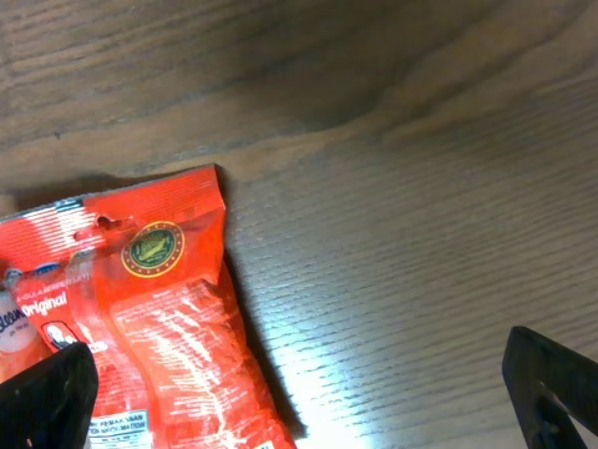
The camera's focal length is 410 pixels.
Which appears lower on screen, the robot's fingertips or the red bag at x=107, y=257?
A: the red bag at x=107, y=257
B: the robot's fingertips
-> B
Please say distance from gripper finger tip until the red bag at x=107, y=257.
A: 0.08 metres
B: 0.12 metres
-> B
